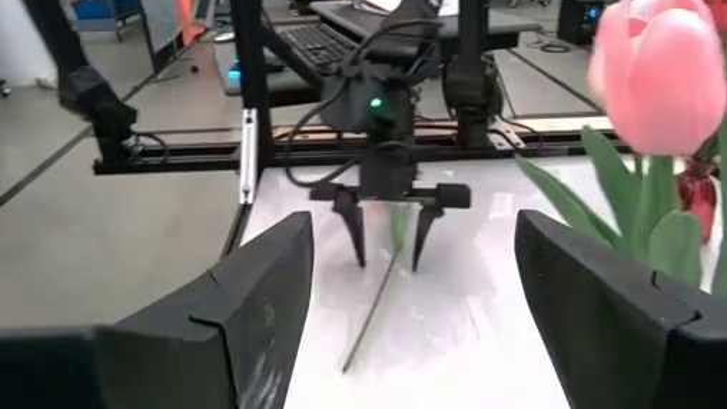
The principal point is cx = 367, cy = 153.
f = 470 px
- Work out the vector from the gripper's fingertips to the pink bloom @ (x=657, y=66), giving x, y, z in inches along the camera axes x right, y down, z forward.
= (2.7, -1.7, 0.8)
